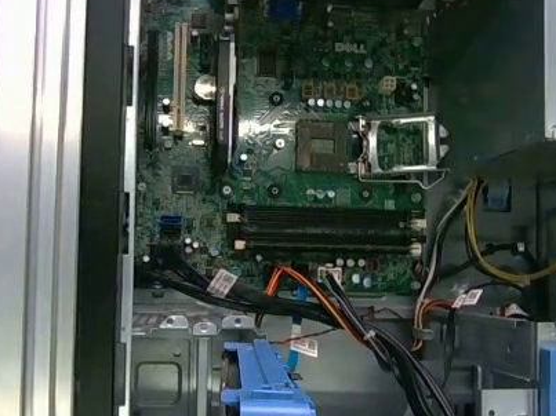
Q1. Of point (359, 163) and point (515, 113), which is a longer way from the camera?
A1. Point (359, 163).

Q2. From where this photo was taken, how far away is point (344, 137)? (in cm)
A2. 45.8cm.

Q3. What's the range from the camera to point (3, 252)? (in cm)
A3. 41.9cm.

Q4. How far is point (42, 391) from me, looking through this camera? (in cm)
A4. 41.0cm.

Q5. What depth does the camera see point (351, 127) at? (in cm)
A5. 46.1cm.

